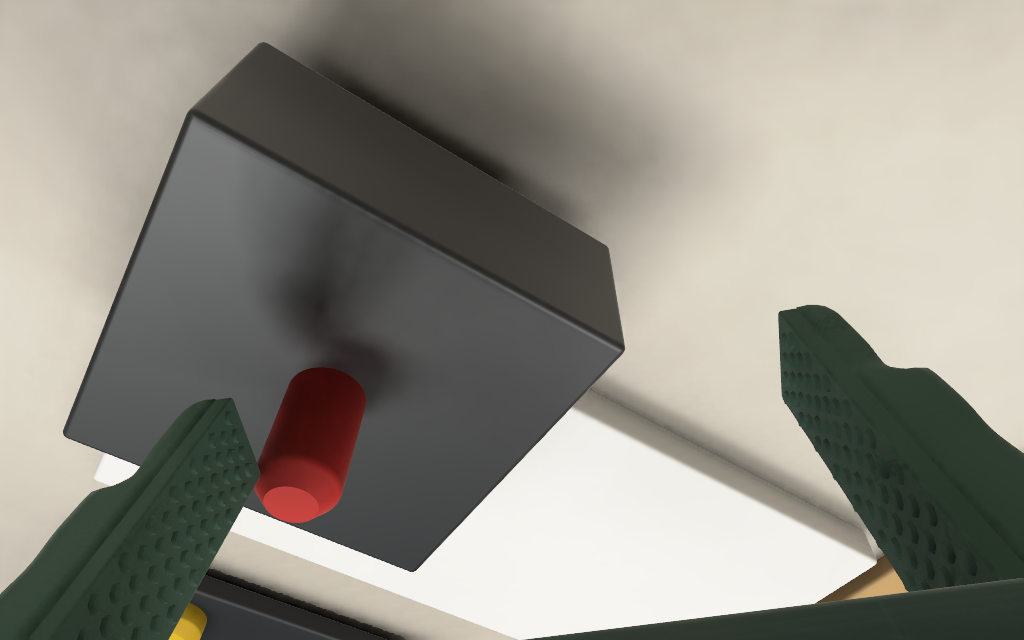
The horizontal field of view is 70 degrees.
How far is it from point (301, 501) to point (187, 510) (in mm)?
34

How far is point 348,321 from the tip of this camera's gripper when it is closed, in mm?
47

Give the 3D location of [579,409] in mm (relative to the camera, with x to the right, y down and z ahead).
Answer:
(25, 33, 269)

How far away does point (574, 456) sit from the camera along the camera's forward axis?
0.28 meters

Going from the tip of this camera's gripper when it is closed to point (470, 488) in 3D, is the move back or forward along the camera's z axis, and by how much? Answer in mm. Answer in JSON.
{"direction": "forward", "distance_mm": 57}

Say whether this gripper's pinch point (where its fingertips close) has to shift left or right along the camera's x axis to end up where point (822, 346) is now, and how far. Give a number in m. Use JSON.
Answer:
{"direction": "right", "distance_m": 0.055}

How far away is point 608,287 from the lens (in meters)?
0.20

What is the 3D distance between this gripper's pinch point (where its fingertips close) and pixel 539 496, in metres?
0.15

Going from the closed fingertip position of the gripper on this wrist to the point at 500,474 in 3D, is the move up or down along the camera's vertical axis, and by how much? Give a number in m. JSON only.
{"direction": "down", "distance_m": 0.027}

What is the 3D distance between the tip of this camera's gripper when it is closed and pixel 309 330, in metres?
0.06

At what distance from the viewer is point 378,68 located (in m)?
0.21

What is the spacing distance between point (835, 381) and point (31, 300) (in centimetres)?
27.1

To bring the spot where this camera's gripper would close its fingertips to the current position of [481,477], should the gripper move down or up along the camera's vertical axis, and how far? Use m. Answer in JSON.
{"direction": "down", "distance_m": 0.028}

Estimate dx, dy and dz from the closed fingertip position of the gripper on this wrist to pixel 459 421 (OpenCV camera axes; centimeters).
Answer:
(-1.2, 1.1, 4.2)

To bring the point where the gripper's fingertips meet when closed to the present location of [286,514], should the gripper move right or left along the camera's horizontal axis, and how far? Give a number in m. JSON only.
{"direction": "left", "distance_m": 0.049}

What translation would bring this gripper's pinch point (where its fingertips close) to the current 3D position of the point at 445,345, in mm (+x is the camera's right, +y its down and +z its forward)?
(-15, -10, 27)

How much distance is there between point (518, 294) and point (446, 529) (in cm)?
8.7

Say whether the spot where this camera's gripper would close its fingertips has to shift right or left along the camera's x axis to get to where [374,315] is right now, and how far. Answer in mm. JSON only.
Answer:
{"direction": "left", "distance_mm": 31}

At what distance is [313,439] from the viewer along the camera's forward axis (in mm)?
164

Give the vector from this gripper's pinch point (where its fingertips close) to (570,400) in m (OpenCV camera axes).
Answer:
(0.016, 0.005, 0.036)
